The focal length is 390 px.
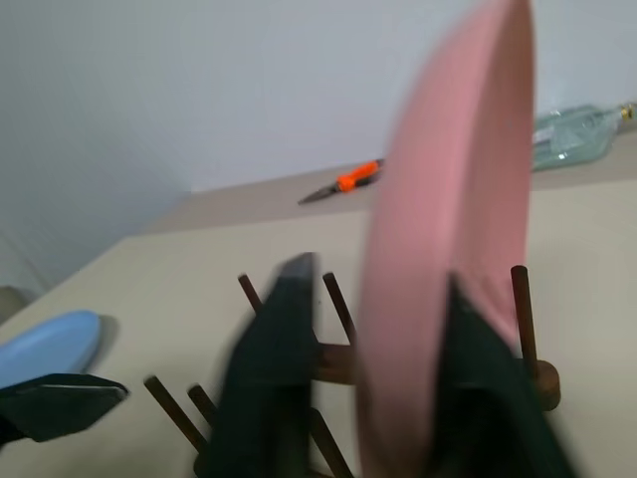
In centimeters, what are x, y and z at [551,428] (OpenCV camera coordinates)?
(3.6, 2.9, 5.9)

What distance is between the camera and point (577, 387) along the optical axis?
21.5cm

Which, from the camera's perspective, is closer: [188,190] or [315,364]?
[315,364]

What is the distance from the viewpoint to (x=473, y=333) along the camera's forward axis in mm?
65

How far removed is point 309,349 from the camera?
62mm

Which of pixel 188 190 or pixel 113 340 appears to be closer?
pixel 113 340

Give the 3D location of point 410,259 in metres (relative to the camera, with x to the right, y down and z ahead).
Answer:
(0.016, 0.004, 0.067)

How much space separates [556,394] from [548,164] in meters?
0.299

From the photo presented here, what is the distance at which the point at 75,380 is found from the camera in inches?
6.53

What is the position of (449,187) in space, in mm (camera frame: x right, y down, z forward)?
(23, -9, 67)

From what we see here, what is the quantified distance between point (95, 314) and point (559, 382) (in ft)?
1.653

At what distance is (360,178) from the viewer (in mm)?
608

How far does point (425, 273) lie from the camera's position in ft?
0.215

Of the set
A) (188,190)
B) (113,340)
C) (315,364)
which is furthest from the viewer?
(188,190)

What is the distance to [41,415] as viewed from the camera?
16.8 cm

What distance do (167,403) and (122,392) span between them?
33mm

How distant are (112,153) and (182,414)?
0.868 metres

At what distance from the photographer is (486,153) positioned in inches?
6.18

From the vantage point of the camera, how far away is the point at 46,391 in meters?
0.165

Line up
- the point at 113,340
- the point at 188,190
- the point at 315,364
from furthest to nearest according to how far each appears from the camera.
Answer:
the point at 188,190 > the point at 113,340 > the point at 315,364

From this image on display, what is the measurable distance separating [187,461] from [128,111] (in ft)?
2.558

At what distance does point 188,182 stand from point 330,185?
1.320 feet
